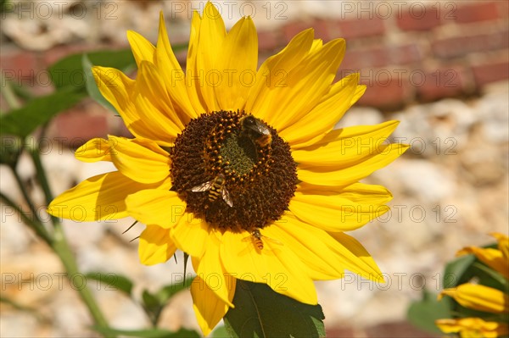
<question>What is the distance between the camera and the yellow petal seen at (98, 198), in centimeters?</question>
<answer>40.0</answer>
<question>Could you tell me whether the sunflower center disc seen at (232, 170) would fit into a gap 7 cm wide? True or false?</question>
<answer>true</answer>
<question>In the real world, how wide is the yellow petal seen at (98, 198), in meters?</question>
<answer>0.018</answer>
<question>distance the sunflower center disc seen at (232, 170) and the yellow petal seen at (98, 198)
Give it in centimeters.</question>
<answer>6.3</answer>
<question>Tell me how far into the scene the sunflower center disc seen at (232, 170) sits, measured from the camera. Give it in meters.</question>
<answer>0.432</answer>
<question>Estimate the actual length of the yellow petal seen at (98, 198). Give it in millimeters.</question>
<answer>50</answer>
